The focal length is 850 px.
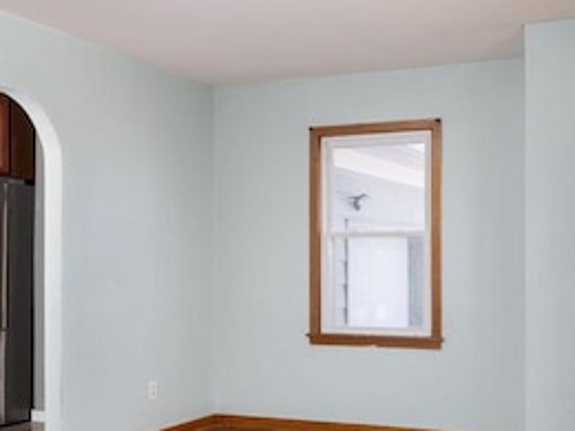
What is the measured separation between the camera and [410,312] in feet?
19.3

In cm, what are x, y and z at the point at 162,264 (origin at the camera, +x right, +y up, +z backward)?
(-84, -34, -583)

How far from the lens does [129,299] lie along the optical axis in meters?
5.49

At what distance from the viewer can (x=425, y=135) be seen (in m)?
5.79

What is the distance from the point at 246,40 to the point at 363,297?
80.3 inches

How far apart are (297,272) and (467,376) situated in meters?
1.44

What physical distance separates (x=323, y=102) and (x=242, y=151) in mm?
739

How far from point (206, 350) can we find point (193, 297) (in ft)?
1.44

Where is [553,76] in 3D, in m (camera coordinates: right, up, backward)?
(1.47, 0.76, -4.66)

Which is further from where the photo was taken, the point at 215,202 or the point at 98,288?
the point at 215,202

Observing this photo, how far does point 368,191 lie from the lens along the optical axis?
6.11 meters

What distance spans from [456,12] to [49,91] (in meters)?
2.28

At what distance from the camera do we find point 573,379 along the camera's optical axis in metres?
4.50

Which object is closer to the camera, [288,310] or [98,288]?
[98,288]

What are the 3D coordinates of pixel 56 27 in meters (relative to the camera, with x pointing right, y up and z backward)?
(-1.28, 1.04, -4.90)

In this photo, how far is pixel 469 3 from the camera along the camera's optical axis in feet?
14.3

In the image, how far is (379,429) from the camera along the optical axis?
5.80m

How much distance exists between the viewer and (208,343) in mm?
6353

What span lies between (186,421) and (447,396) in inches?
73.0

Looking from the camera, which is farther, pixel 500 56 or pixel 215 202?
pixel 215 202

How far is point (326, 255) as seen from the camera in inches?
239
